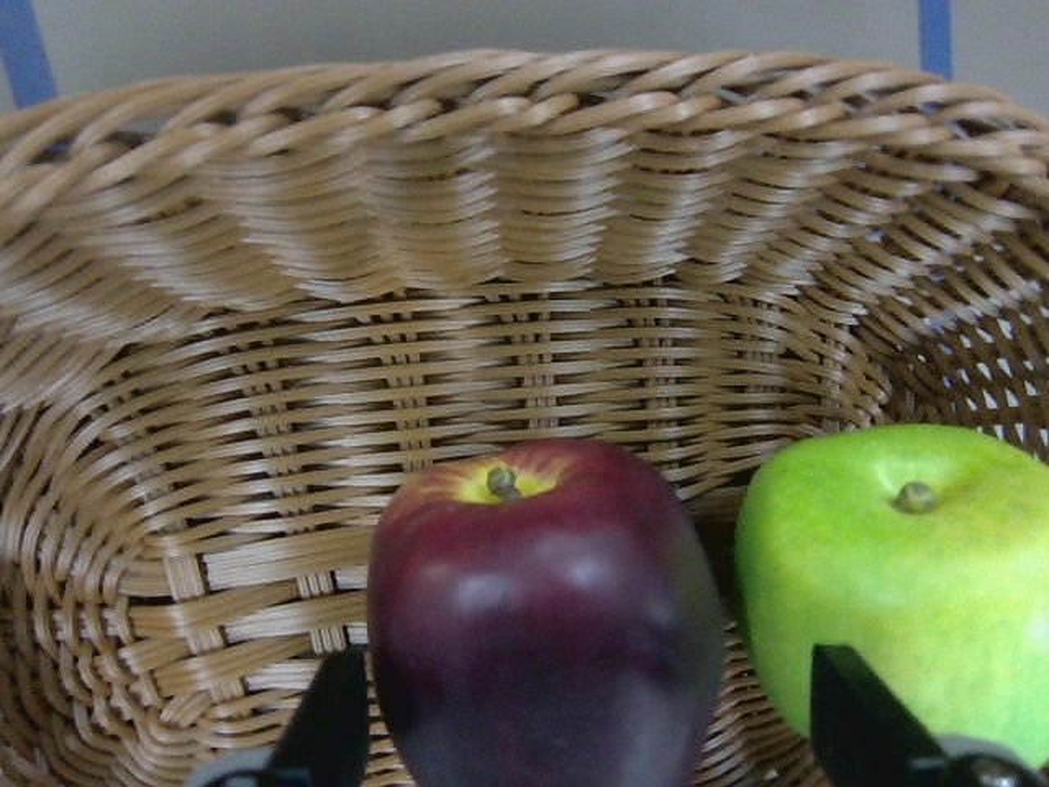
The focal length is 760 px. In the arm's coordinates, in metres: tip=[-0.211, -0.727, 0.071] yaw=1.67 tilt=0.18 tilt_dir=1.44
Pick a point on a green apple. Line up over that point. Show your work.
Green apple: pixel (894, 541)
Where the gripper would land: (584, 670)
Error right in the image ≈ 0.067 m
Error up in the image ≈ 0.024 m
Image right, in the arm's axes = (cos(yaw), sin(yaw)) = (cos(1.67), sin(1.67)) = (-0.099, 0.995)
Image up, in the arm's axes = (-sin(yaw), cos(yaw)) = (-0.995, -0.099)
Move = error right · image right + error up · image up = 0.067 · (-0.099, 0.995) + 0.024 · (-0.995, -0.099) = (-0.031, 0.064) m
Goal = tip + move = (-0.211, -0.727) + (-0.031, 0.064) = (-0.242, -0.663) m
Length of the move = √((-0.031)² + 0.064²) = 0.071 m
Lined up to begin with (within 0.02 m)? 0.071 ≥ 0.02, so no
